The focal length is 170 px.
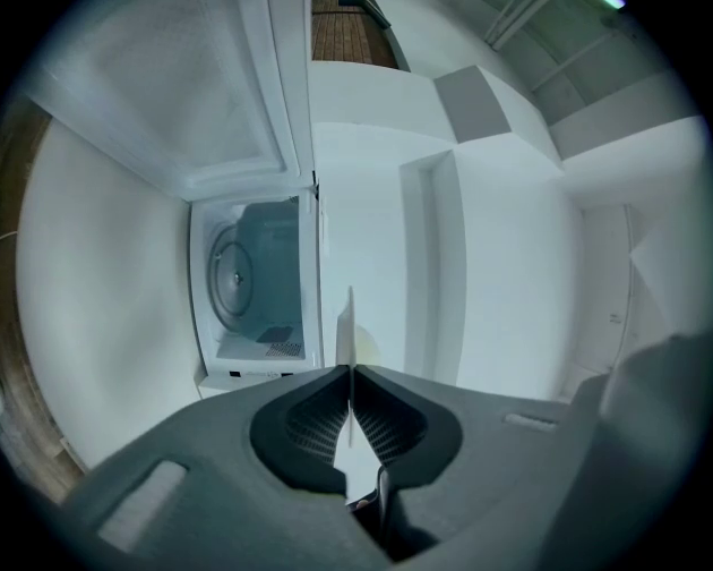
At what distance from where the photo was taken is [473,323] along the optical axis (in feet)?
1.79

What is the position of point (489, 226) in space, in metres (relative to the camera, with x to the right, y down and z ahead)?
(0.502, -0.223, 0.531)

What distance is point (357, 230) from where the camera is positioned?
24.25 inches

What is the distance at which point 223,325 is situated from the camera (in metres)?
0.29

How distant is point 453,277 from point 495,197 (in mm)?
380

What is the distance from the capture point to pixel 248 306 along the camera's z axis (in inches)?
16.32

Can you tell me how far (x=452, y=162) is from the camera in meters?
0.51

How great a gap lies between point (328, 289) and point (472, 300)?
518mm

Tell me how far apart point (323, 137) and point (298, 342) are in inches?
24.07

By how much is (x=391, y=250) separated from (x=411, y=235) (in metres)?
0.11

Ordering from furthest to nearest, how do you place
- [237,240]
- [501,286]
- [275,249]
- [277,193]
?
[501,286] > [275,249] > [237,240] > [277,193]

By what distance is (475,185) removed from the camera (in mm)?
511

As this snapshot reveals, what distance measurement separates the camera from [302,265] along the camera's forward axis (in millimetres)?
264

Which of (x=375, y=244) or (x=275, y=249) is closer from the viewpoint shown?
(x=275, y=249)

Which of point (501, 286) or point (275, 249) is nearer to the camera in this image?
point (275, 249)

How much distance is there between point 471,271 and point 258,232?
71.0 cm

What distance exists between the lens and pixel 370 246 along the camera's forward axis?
2.062 ft

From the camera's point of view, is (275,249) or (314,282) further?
(275,249)

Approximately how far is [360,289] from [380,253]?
0.518ft

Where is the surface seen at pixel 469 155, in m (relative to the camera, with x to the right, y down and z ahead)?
(0.439, -0.502, 0.496)

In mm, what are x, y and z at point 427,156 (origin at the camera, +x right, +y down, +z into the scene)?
(278, -502, 547)

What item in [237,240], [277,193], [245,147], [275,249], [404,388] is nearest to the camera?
[404,388]

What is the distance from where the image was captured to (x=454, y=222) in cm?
55.7
